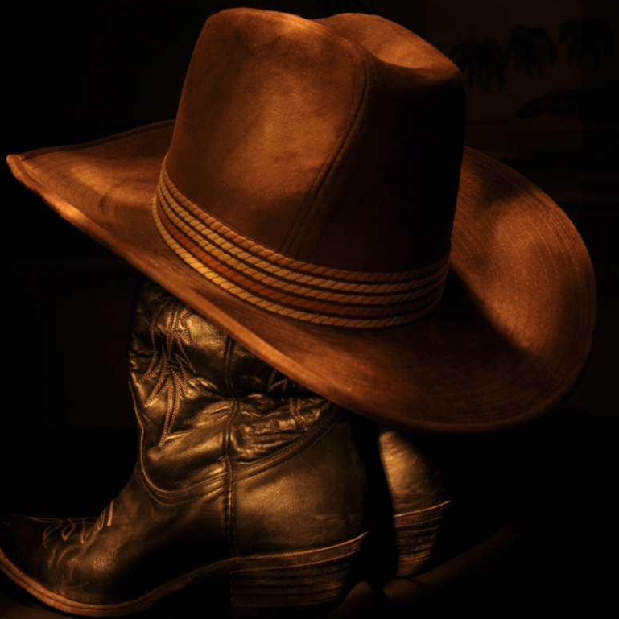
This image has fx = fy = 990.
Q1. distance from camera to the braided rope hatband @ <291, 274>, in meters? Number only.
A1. 0.613

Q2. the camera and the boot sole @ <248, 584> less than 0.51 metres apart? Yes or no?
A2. no

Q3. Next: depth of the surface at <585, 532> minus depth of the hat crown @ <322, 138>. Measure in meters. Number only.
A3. 0.215

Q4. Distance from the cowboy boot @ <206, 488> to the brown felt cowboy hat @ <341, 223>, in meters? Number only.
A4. 0.213

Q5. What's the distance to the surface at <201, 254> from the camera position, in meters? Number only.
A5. 0.626

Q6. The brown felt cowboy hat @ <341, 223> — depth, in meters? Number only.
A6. 0.616

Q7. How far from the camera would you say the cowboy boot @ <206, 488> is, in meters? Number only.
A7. 0.690

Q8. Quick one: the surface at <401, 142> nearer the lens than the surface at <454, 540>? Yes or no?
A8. yes

